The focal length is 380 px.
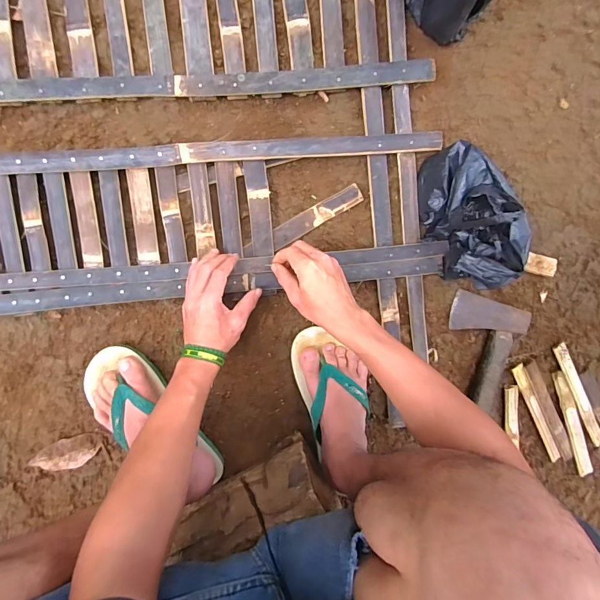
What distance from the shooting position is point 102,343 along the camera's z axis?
0.578 meters

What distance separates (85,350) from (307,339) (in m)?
0.339

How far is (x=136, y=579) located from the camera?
320 mm

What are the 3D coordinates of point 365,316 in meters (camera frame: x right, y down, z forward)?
(0.083, 0.021, 0.484)

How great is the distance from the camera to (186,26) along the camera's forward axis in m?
0.521

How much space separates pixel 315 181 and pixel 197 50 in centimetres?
24.1

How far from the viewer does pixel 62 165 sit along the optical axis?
51.4cm

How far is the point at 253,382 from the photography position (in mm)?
609

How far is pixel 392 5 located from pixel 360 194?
0.269m

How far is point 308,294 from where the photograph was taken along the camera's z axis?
0.483 metres

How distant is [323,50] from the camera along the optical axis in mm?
546

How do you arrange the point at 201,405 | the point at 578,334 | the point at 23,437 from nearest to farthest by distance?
the point at 201,405, the point at 23,437, the point at 578,334

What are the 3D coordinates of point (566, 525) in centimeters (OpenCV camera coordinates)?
(13.5, 11.5, 19.2)

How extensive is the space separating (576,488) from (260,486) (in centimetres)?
58.4

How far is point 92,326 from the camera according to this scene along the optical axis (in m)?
0.572

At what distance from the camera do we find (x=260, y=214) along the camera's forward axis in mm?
560

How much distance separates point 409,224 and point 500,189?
0.135m

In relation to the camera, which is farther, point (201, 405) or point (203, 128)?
point (203, 128)

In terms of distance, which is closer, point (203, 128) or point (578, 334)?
point (203, 128)

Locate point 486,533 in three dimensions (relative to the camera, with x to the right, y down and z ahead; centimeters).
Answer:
(9.4, 11.7, 19.0)

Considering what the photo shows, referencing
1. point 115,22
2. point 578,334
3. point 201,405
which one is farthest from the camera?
point 578,334

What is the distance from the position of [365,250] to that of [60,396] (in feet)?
1.692
